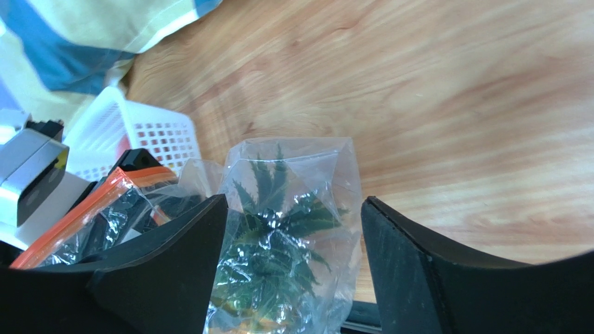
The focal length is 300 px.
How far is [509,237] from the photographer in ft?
0.66

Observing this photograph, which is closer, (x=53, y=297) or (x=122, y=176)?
(x=53, y=297)

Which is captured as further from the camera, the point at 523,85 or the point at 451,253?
the point at 523,85

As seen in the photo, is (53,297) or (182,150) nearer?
(53,297)

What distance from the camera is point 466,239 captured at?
22.1cm

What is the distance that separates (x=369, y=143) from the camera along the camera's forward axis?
0.26m

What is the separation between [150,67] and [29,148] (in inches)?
14.25

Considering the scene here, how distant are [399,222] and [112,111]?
1.360 feet

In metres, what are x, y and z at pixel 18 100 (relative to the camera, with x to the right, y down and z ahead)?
(-0.505, -0.121, 0.545)

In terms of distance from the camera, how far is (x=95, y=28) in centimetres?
34.6

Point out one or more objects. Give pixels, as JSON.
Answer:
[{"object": "pineapple leaves", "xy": [279, 229]}]

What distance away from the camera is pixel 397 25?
0.736ft

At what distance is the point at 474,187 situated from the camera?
211 mm

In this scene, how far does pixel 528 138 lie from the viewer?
18.6 cm

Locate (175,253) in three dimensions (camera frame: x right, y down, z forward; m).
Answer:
(-0.034, 0.025, 0.086)

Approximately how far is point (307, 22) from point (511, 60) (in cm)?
16.6

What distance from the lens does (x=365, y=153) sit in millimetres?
261
